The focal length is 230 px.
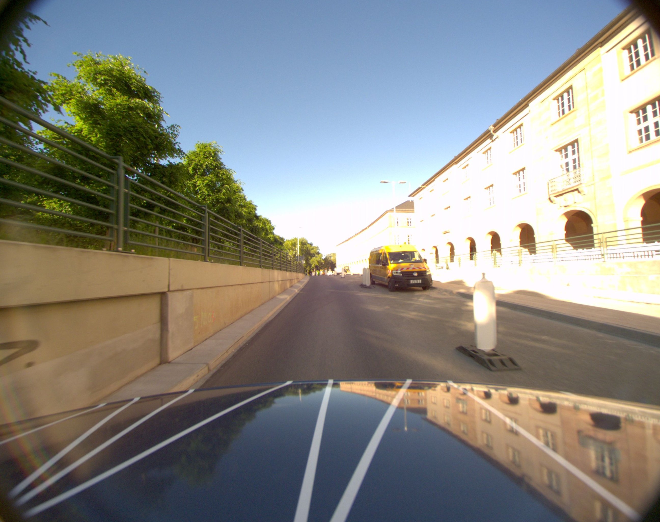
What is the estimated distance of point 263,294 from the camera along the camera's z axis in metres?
8.42

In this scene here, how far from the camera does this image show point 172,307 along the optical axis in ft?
11.6

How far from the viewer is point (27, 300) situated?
1874mm

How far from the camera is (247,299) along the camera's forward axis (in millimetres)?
6765

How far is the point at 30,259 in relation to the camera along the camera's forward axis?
110 inches

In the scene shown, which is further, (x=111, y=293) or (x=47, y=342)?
(x=111, y=293)

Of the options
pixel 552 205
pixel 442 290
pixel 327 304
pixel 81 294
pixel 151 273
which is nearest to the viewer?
pixel 81 294

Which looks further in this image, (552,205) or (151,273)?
(552,205)

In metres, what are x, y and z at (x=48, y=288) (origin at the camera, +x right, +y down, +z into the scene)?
(-2.45, 0.21, 2.00)

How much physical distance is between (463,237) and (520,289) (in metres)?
15.5

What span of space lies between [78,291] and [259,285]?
5.78m

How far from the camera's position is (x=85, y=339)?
7.83 feet

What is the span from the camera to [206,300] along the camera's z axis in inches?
178

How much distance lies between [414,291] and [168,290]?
11223mm

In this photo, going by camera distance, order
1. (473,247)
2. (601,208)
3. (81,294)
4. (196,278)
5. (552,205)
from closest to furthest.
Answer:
1. (81,294)
2. (196,278)
3. (601,208)
4. (552,205)
5. (473,247)

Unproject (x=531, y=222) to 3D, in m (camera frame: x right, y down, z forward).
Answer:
(15.55, -3.16, 17.97)

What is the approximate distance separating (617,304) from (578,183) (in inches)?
414

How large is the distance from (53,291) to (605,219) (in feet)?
70.6

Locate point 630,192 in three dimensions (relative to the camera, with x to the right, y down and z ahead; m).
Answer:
(15.86, -3.77, 12.27)

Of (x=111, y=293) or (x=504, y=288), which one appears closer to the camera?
(x=111, y=293)

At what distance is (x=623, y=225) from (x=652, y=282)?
7385 millimetres

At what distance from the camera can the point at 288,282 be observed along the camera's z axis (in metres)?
14.2

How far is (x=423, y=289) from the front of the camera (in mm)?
11808
